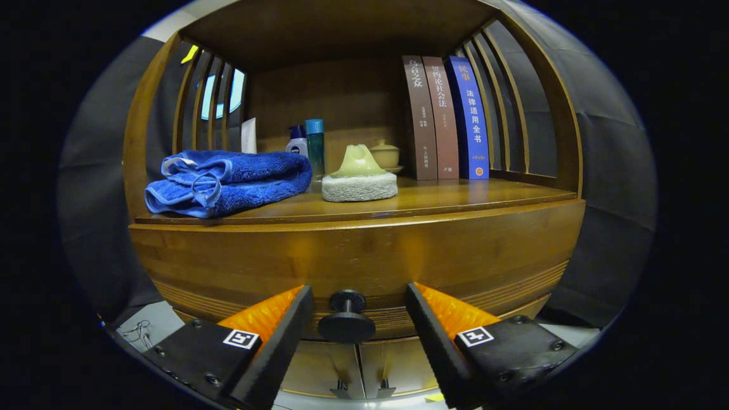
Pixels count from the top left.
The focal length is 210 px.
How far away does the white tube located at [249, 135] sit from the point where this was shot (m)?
Somewhere near 0.370 m.
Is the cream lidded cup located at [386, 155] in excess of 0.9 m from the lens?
no
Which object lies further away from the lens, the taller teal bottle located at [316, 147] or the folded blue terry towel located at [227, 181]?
The taller teal bottle lies farther out.
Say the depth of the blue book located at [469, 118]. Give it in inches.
Estimated at 11.2 in.
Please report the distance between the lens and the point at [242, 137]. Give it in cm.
Depth: 37.7 cm.
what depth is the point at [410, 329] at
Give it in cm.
Maybe 13.9 cm.
